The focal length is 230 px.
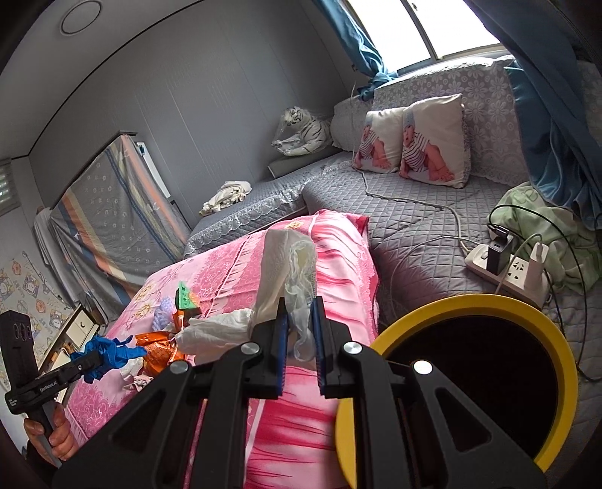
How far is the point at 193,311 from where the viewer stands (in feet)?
1.256

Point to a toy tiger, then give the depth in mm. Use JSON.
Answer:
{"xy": [305, 132], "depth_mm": 2079}

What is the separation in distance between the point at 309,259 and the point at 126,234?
243.2 centimetres

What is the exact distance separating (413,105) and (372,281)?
86.2 cm

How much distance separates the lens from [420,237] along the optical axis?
0.532m

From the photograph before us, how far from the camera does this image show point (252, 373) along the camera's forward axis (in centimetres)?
6.8

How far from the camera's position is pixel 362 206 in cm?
83.6

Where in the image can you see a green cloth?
[564, 245]

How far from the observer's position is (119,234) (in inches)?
70.99

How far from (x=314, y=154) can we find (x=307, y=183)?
2.567 feet

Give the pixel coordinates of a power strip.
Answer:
[504,271]

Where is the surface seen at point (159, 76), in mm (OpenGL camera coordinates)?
(-1589, 1892, -1710)

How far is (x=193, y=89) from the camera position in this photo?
1.879m

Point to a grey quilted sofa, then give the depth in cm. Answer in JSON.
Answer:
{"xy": [414, 226], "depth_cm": 60.0}

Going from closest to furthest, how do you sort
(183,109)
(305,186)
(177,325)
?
(177,325) < (305,186) < (183,109)

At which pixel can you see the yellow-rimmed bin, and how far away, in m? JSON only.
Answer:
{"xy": [470, 299], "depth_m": 0.225}

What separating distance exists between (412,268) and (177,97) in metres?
2.685

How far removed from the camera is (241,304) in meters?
0.366

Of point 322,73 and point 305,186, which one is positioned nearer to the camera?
point 305,186

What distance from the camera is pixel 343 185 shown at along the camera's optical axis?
1135mm

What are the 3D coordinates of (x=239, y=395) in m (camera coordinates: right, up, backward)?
(-0.017, -0.043, -0.054)
